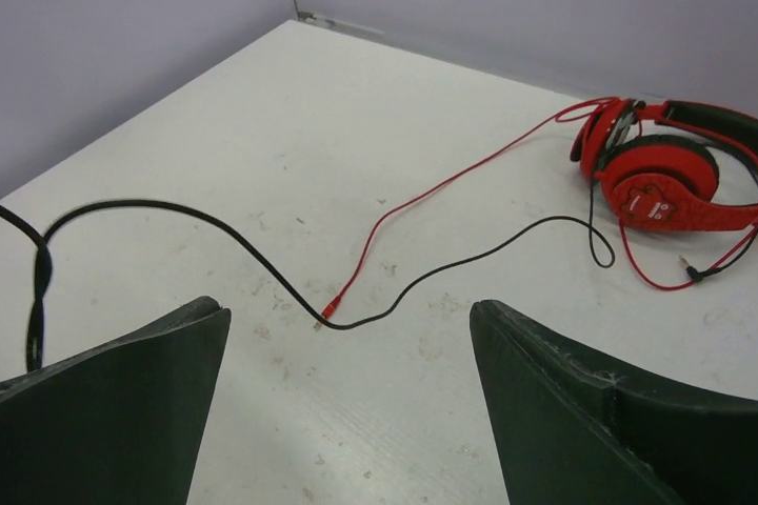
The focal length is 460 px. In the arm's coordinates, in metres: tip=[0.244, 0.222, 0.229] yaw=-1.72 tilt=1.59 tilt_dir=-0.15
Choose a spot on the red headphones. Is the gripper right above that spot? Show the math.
Red headphones: at (656, 173)
Where the gripper would land: (402, 488)
Error right in the image ≈ 0.232 m
Error up in the image ≈ 0.214 m
Image right, in the arm's axes = (cos(yaw), sin(yaw)) = (cos(-1.72), sin(-1.72)) = (-0.149, -0.989)
Image up, in the arm's axes = (-sin(yaw), cos(yaw)) = (0.989, -0.149)
Move = error right * image right + error up * image up = 0.232 * (-0.149, -0.989) + 0.214 * (0.989, -0.149) = (0.177, -0.261) m
Goal = tip + move = (0.244, 0.222) + (0.177, -0.261) = (0.421, -0.039) m
Distance to move = sqrt(0.177^2 + (-0.261)^2) = 0.315 m
Lined up (within 0.02 m)? 0.315 >= 0.02, so no
